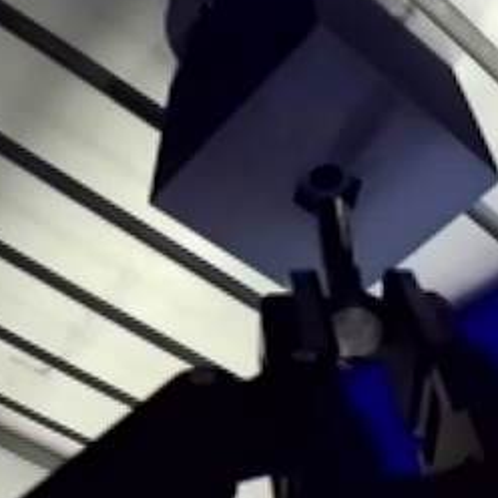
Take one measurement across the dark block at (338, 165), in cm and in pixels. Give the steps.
True size ≈ 10.2 cm
Opposite edges: (189, 39), (425, 239)
Size in pixels = √((425 − 189)² + (239 − 39)²) = 309 px
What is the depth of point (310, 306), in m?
0.157
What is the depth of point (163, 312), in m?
0.354
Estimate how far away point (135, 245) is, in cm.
33.0
